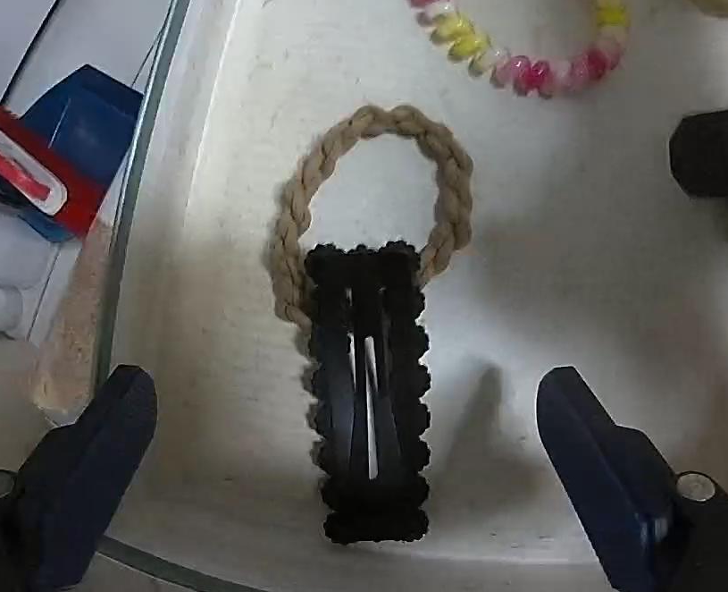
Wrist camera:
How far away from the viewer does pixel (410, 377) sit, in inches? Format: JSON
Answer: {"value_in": 5.4}
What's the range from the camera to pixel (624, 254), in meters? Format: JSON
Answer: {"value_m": 0.142}
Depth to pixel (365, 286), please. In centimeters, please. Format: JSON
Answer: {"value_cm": 13.4}
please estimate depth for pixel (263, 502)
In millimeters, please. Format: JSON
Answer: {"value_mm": 143}
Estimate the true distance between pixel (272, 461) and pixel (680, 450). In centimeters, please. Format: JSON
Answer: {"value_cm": 11.8}
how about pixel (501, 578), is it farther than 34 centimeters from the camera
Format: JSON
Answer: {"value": false}
